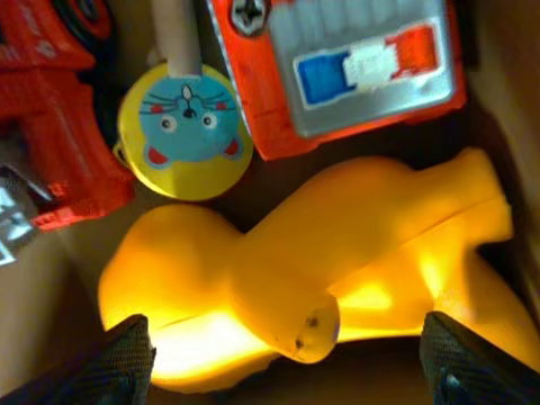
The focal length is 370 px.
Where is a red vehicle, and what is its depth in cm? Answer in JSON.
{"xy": [33, 38], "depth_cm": 10.6}
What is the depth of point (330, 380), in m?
0.141
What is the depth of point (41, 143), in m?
0.108
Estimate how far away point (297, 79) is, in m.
0.068
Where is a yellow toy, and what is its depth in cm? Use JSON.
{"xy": [358, 257], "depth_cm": 9.8}
